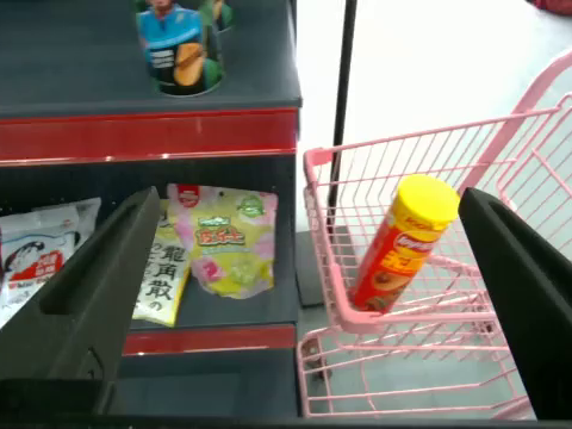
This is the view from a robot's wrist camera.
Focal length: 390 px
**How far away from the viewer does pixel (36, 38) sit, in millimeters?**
455 mm

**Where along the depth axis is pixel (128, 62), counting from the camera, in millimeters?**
397 mm

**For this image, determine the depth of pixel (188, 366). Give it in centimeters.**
100.4 cm

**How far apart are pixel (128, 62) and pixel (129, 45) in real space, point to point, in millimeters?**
48 mm

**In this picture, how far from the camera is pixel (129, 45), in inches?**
17.0 in

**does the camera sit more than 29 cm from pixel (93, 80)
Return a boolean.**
true

